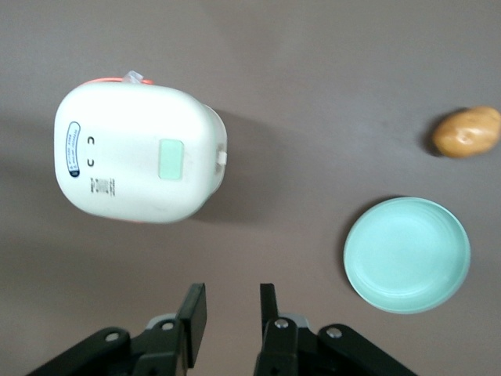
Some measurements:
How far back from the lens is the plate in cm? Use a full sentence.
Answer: The camera's distance to the plate comes out to 50.8 cm.
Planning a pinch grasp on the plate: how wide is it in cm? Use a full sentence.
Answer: The plate has a width of 20.4 cm.
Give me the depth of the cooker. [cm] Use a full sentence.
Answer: The z-distance from the camera to the cooker is 33.6 cm.
